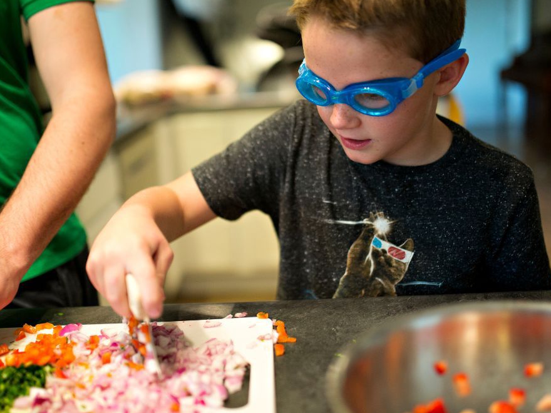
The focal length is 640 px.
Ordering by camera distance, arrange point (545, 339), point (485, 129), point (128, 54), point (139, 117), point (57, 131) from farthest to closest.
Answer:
point (485, 129) > point (128, 54) > point (139, 117) > point (57, 131) > point (545, 339)

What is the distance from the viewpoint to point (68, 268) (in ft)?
3.85

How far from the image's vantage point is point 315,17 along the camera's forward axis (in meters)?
0.88

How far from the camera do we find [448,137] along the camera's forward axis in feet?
3.57

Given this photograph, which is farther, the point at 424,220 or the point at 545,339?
the point at 424,220

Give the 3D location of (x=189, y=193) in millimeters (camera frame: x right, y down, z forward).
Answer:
(-155, -24, 1147)

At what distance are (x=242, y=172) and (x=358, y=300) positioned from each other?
363 millimetres

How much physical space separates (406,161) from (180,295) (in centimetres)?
247

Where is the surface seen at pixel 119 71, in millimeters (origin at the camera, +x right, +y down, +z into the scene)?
(-1226, -1064, 5005)

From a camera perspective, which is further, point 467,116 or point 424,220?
point 467,116

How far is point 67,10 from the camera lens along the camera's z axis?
108 centimetres

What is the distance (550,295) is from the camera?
35.6 inches

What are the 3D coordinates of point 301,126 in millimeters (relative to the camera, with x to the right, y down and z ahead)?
(48, -148, 1186)

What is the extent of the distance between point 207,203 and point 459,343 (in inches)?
23.5

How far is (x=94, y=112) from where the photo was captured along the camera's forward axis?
1.07 metres

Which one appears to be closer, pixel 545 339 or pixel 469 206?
pixel 545 339

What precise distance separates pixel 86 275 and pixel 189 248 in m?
2.07

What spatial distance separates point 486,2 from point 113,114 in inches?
322

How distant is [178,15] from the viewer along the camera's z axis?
5556 mm

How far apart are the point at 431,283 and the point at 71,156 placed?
63cm

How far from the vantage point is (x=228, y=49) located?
650 cm

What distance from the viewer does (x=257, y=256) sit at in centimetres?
332

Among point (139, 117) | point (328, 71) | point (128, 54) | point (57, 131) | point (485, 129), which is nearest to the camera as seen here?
point (328, 71)
